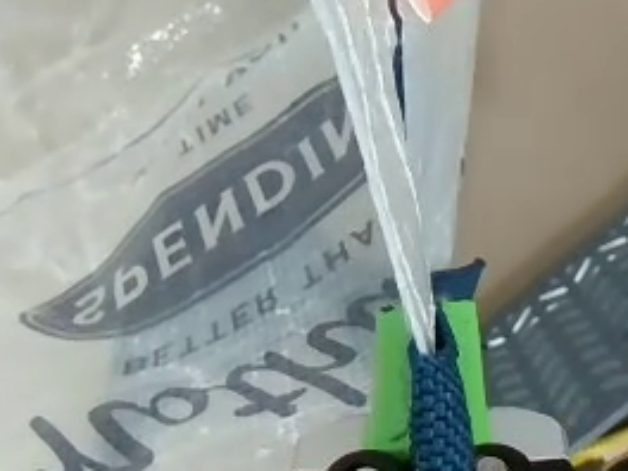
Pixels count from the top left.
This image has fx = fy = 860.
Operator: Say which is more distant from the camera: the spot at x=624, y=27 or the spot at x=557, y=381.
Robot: spot at x=624, y=27
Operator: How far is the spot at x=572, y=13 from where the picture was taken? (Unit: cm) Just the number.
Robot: 36.7
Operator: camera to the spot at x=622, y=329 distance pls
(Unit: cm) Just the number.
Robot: 31.1
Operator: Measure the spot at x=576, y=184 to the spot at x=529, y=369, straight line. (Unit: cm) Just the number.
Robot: 10.3
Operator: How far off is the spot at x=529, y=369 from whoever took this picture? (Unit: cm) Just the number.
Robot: 34.0
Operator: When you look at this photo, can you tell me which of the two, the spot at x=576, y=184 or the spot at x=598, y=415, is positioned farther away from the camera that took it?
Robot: spot at x=576, y=184
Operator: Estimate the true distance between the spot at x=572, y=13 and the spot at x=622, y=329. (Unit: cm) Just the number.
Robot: 14.7
